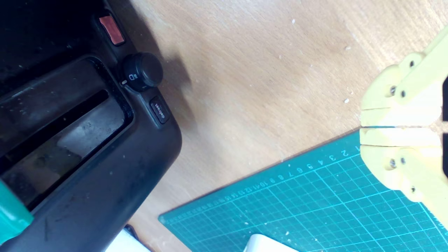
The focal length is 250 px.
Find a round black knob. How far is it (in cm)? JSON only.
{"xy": [142, 65], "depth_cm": 25.9}
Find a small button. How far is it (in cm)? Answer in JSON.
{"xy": [158, 104], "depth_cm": 30.0}
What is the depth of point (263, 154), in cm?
34.9
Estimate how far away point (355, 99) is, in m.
0.27
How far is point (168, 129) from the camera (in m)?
0.31
